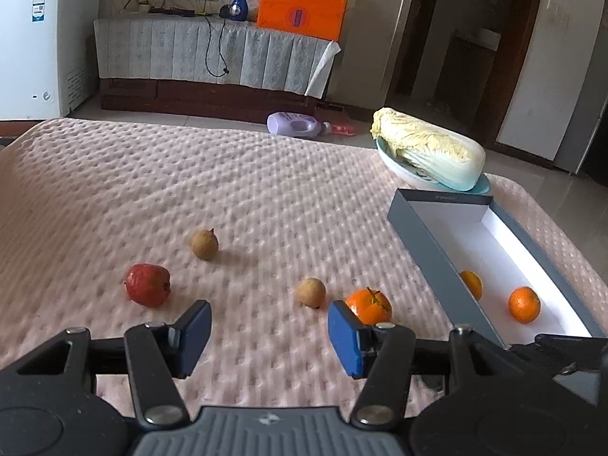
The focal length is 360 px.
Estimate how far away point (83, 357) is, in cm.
7.8
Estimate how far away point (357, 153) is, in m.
0.56
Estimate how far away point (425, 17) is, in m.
2.79
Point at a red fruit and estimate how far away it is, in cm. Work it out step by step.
Position in the image: (147, 282)
Edges: (143, 305), (151, 264)
Span in the image = √((151 − 143)² + (305 − 264)²) = 42 px
Actual span ≈ 3.1 cm
Distance from the camera = focal length × actual span ÷ span in the image = 360 × 3.1 ÷ 42 = 26.6 cm
